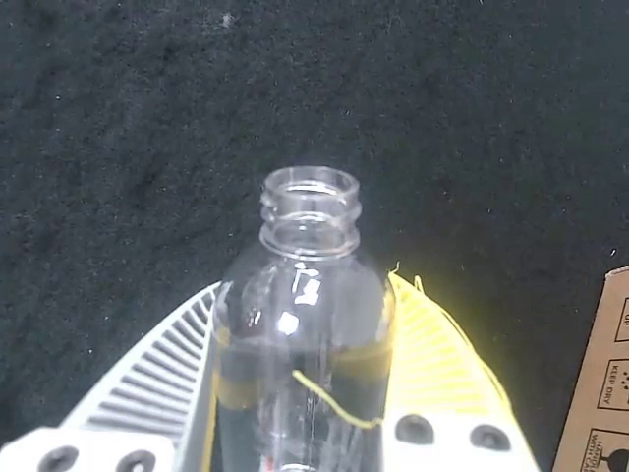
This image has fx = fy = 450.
### Estimate the true distance between pixel 592,408 and pixel 574,353. Use centimetres.
2.8 cm.

### Let me know whether pixel 437,99 is farther from the camera than 43 cm.
[A] No
[B] Yes
[A]

### how about pixel 592,408, is it farther than 10 cm from the camera
[A] No
[B] Yes
[B]

